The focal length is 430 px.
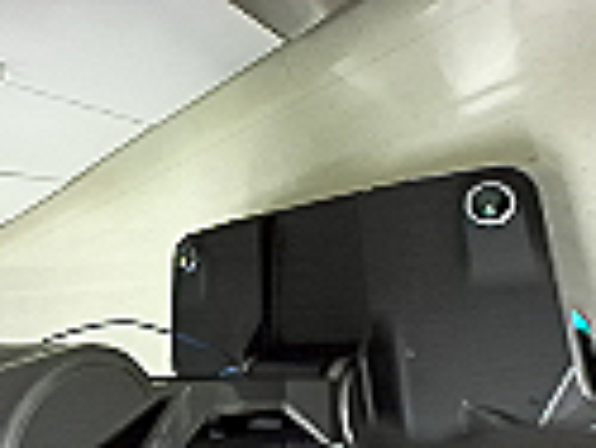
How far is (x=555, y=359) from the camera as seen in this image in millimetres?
501

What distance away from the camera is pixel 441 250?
576mm

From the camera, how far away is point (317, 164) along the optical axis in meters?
1.005

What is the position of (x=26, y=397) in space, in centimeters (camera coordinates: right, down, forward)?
(-15.9, 10.3, 23.9)

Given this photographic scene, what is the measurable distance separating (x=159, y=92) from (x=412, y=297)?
79.4cm

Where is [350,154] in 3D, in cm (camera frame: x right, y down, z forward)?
(11.3, -15.2, 96.3)

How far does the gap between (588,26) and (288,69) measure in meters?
0.590

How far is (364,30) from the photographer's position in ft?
3.155

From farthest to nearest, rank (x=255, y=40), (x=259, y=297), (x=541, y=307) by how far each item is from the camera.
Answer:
(x=255, y=40) → (x=259, y=297) → (x=541, y=307)

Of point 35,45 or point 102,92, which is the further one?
point 102,92

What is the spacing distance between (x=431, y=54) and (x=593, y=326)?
56.1 cm

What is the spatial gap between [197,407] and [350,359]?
0.267 m

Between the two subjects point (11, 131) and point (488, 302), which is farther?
point (11, 131)

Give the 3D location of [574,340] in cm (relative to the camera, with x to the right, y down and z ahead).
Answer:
(29.9, 12.8, 50.0)

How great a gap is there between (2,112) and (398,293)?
0.982 metres

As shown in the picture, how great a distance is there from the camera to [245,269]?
76.1 cm

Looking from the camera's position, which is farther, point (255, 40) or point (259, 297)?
point (255, 40)

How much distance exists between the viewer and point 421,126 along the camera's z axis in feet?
2.915

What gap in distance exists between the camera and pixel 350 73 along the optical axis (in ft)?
3.196

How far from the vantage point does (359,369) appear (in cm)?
56.5

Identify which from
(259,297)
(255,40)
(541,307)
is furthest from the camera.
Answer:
(255,40)

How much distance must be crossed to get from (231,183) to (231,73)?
0.917 feet

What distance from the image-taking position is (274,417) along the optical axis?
494mm
